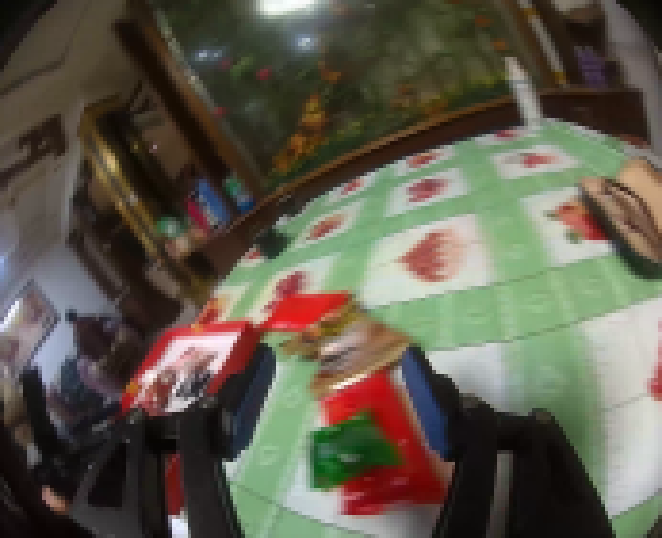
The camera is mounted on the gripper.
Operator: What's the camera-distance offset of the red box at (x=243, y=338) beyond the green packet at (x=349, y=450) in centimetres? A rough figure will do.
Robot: 18
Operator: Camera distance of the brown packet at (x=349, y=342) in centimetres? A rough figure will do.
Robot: 19
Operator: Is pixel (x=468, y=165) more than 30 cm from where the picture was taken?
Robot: Yes.
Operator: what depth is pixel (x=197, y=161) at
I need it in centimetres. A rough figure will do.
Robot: 151
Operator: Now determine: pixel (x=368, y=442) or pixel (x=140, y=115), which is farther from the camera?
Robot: pixel (x=140, y=115)
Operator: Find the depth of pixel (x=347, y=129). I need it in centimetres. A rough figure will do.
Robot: 127
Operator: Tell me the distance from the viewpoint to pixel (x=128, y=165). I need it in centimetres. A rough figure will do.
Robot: 169
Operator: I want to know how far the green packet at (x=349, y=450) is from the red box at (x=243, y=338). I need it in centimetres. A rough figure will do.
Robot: 21
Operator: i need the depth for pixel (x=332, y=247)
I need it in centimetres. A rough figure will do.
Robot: 42
